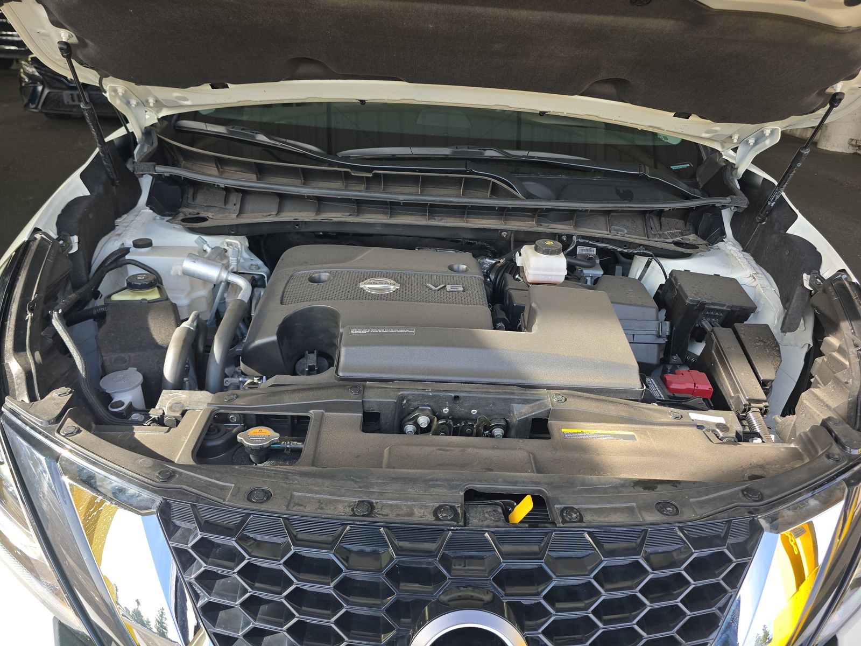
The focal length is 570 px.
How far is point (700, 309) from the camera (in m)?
1.084
